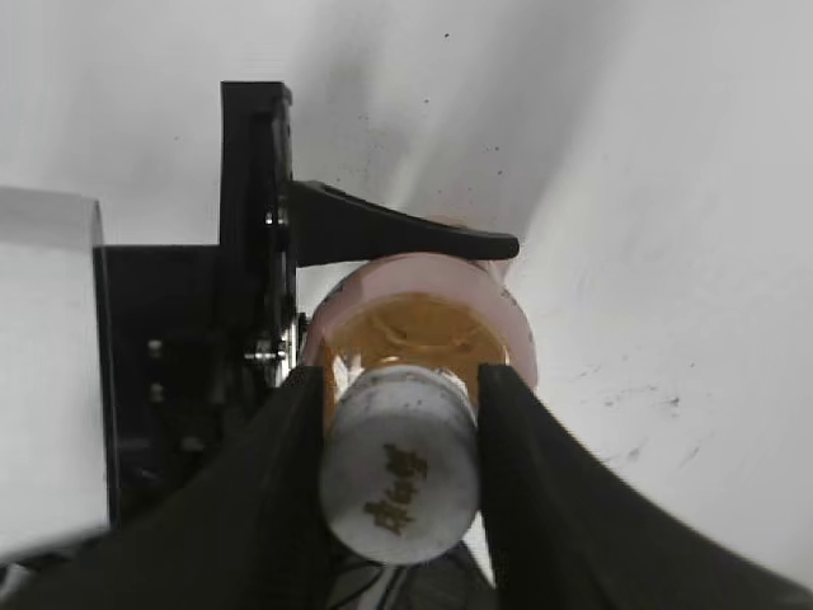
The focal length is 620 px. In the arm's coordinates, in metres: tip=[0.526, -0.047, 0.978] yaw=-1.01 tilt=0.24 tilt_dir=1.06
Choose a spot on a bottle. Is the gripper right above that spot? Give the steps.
Bottle: at (402, 336)
Going straight down, the gripper lands at: (403, 412)
Error right in the picture ~ -0.003 m
Error up in the picture ~ 0.006 m
Picture right, in the arm's axes = (cos(yaw), sin(yaw)) = (cos(-1.01), sin(-1.01)) = (0.532, -0.847)
Picture up, in the arm's axes = (-sin(yaw), cos(yaw)) = (0.847, 0.532)
Move = error right * picture right + error up * picture up = -0.003 * (0.532, -0.847) + 0.006 * (0.847, 0.532) = (0.003, 0.006) m
Target = tip + move = (0.526, -0.047) + (0.003, 0.006) = (0.529, -0.041) m
Length of the move = sqrt(0.003**2 + 0.006**2) = 0.007 m
Lined up (within 0.02 m)? 0.007 < 0.02, so yes
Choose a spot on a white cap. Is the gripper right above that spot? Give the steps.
White cap: at (399, 483)
Going straight down, the gripper lands at: (403, 412)
Error right in the picture ~ 0.001 m
Error up in the picture ~ -0.006 m
Picture right, in the arm's axes = (cos(yaw), sin(yaw)) = (cos(-1.01), sin(-1.01)) = (0.532, -0.847)
Picture up, in the arm's axes = (-sin(yaw), cos(yaw)) = (0.847, 0.532)
Move = error right * picture right + error up * picture up = 0.001 * (0.532, -0.847) + (-0.006) * (0.847, 0.532) = (-0.005, -0.004) m
Target = tip + move = (0.526, -0.047) + (-0.005, -0.004) = (0.521, -0.051) m
Length of the move = sqrt((-0.005)**2 + (-0.004)**2) = 0.006 m
Lined up (within 0.02 m)? 0.006 < 0.02, so yes
